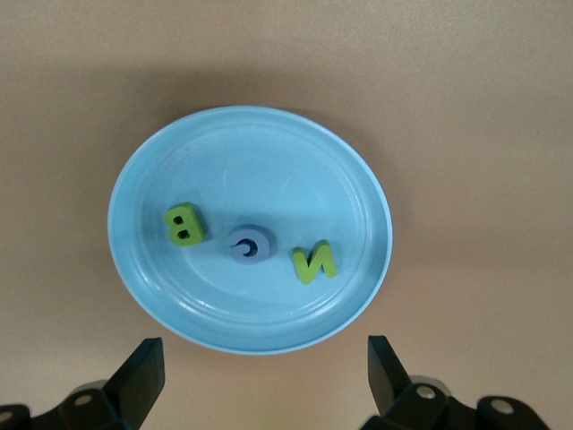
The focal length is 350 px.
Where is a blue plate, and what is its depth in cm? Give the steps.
Pixel: (252, 161)
Opposite edges: (107, 230), (391, 230)
Size in pixels = 391 − 107 = 284 px
True size ≈ 19.3 cm
Depth = focal length × true size ÷ size in pixels = 350 × 19.3 ÷ 284 = 23.8 cm
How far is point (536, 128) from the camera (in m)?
0.228
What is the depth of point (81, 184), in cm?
25.2
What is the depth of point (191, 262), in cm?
27.2
